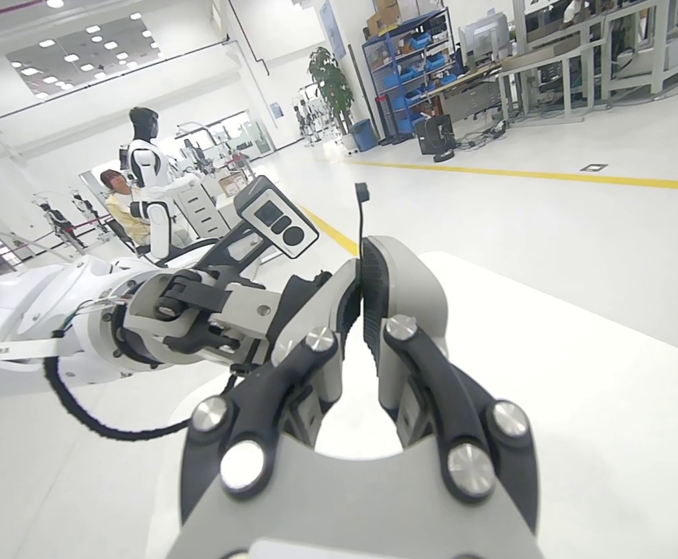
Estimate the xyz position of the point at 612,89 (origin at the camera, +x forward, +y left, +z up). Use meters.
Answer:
(2.562, -2.654, 1.843)

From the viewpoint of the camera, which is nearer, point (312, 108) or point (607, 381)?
point (607, 381)

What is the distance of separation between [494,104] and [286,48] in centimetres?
444.1

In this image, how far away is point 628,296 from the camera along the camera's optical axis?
1091 mm

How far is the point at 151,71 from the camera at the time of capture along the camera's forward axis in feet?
18.075

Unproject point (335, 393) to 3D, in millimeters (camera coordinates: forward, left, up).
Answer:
(92, 0, -33)

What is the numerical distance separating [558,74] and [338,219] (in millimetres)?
2871

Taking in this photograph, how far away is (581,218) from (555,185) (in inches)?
19.76

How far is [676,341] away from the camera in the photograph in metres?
0.905

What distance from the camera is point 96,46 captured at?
5.190 metres

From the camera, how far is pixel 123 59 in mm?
5371

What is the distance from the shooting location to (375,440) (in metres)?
0.363

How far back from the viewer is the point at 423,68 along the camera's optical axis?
12.544 ft

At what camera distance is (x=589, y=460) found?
26.6cm

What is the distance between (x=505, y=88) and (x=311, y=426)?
14.413 ft

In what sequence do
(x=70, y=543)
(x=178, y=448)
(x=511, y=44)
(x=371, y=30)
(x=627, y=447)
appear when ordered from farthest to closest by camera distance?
(x=371, y=30) > (x=511, y=44) > (x=70, y=543) > (x=178, y=448) > (x=627, y=447)

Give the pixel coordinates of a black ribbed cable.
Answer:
(103, 430)

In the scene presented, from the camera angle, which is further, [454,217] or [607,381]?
[454,217]
